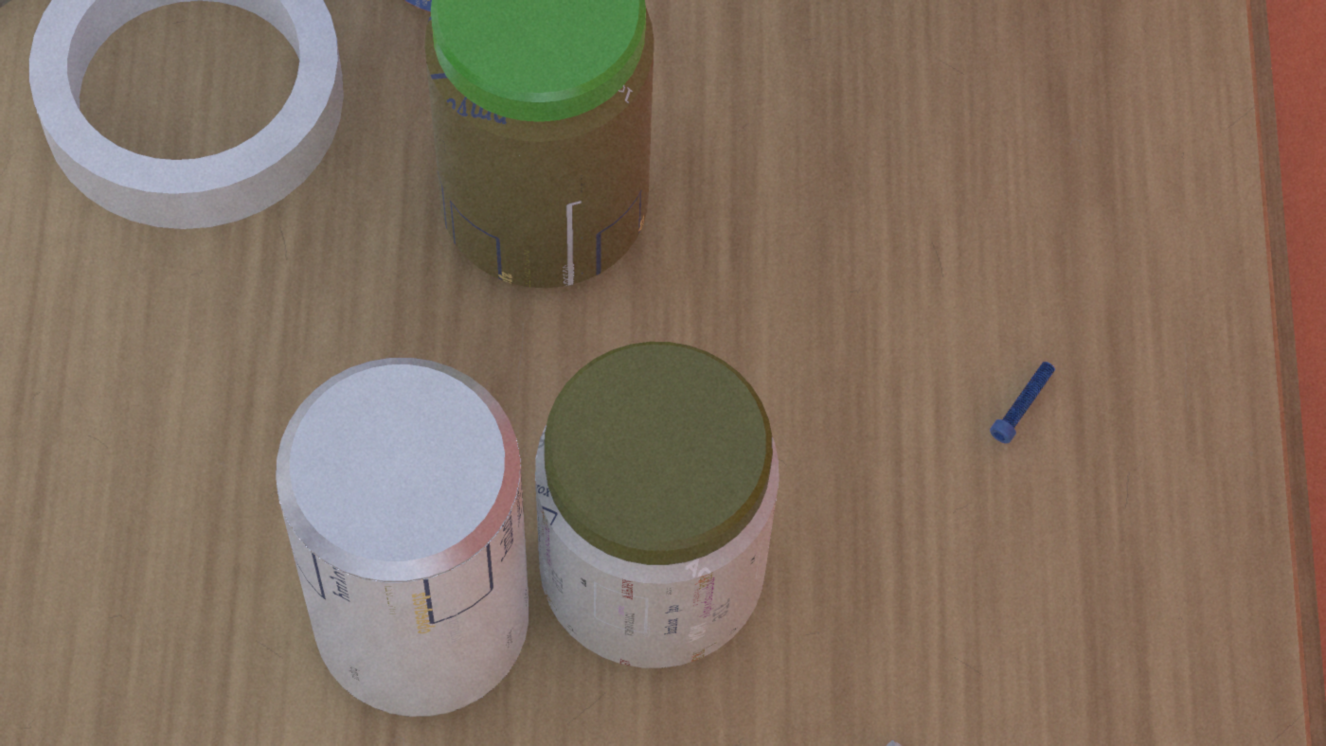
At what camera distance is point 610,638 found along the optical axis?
0.850 meters

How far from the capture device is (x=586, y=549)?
2.635 ft

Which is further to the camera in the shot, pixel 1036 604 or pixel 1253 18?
pixel 1253 18

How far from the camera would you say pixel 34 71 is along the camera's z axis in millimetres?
930

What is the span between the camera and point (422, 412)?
0.774 meters

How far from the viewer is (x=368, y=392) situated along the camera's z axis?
77.6cm

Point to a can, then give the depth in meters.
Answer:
(407,533), 0.759 meters

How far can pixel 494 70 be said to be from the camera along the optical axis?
82.2 centimetres

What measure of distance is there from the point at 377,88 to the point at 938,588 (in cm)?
25.4

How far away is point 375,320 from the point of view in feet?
3.023

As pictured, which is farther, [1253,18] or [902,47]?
[1253,18]

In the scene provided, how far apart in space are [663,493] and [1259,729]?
0.693 feet

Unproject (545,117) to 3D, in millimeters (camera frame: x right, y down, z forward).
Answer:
(-34, -74, 828)

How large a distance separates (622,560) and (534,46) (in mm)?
152

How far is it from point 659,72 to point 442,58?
0.148 metres

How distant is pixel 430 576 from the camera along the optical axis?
758 mm

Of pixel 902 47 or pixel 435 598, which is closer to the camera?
pixel 435 598

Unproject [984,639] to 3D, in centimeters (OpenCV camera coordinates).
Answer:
(9.9, 8.2, 87.9)
